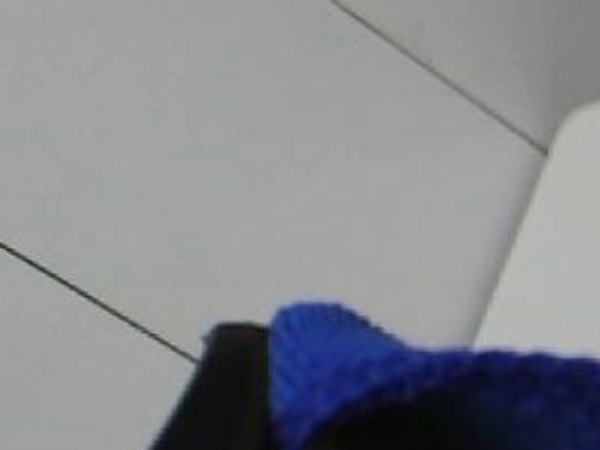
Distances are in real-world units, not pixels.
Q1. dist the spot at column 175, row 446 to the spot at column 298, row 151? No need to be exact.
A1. around 106 cm

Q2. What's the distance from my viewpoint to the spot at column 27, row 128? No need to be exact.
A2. around 103 cm

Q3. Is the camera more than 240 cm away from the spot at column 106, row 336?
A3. no

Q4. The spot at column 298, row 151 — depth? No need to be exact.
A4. around 115 cm

